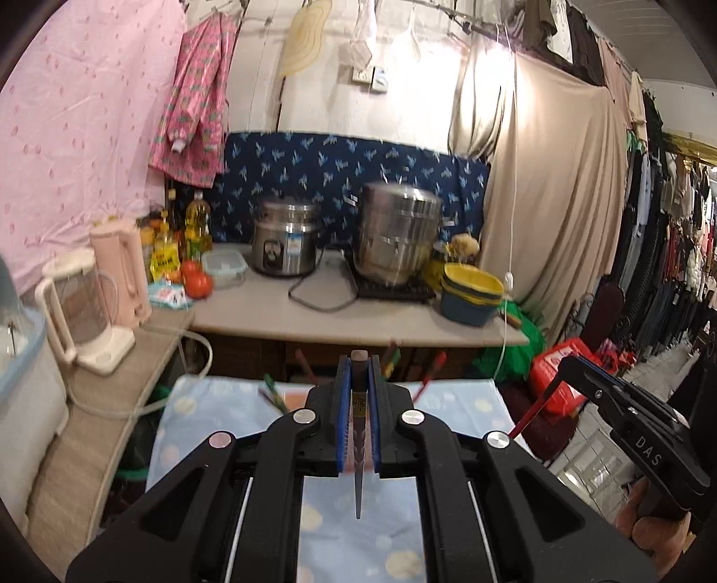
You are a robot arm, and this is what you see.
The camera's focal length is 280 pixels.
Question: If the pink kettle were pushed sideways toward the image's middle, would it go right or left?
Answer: right

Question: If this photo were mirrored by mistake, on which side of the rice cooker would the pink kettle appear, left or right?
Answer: right

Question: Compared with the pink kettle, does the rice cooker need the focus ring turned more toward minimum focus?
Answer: no

